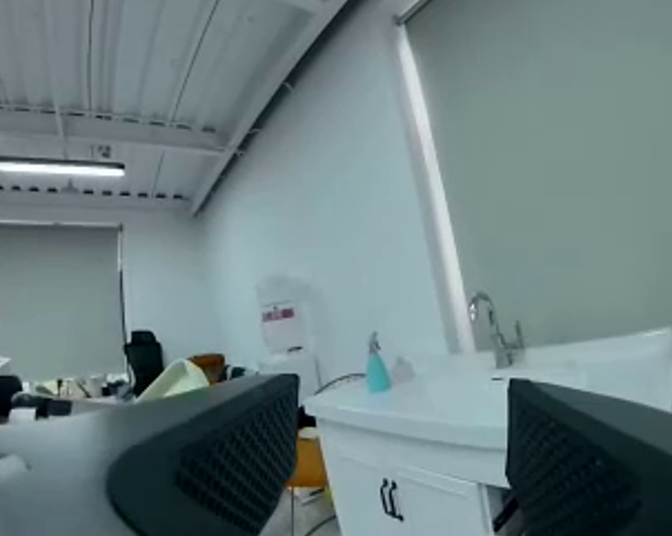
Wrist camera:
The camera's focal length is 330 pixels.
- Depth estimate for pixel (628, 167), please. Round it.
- Close to 0.7 m.
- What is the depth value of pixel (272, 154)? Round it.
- Its depth is about 2.5 m.
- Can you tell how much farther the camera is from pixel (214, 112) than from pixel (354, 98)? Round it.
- Estimated 1.1 m.
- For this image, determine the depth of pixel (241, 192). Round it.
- About 3.1 m.
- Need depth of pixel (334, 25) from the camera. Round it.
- Looks like 1.8 m.
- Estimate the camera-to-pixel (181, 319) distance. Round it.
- About 4.2 m.
